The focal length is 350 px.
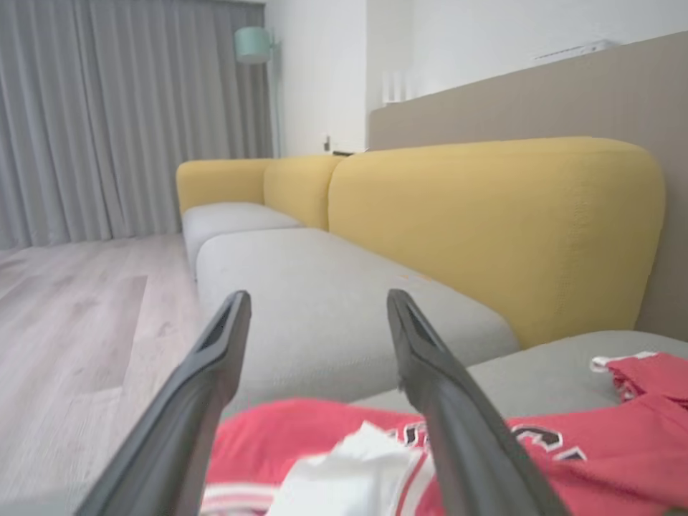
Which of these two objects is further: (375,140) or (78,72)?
(78,72)

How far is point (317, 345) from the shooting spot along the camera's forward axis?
1.841ft

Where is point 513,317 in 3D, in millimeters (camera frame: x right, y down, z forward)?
(361, 129, 770)

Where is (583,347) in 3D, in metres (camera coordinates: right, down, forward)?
(0.362, 0.136, 0.545)

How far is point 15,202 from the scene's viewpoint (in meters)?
2.653

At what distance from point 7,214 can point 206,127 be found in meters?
1.825

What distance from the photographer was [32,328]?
1.327 metres

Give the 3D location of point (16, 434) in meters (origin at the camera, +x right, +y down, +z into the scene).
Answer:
(-0.826, 0.447, 0.775)

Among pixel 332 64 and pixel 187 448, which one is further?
pixel 332 64

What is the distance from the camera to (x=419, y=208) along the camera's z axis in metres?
1.037

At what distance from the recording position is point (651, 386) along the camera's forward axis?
36.0 cm

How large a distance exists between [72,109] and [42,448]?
3.017 m

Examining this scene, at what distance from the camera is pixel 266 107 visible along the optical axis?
3427 mm

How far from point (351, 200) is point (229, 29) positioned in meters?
2.740

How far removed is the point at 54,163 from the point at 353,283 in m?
3.236

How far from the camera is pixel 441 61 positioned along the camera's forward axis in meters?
1.706

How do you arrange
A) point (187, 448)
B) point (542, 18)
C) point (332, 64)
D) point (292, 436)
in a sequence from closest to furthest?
1. point (187, 448)
2. point (292, 436)
3. point (542, 18)
4. point (332, 64)

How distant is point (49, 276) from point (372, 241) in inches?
81.26

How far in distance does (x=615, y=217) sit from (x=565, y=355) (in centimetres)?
33.4

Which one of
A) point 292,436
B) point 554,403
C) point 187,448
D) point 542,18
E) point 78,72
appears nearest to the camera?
point 187,448

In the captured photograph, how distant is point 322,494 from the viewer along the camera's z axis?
0.227m

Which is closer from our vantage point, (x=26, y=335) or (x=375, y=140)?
(x=26, y=335)

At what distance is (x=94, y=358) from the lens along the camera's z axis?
3.663 feet
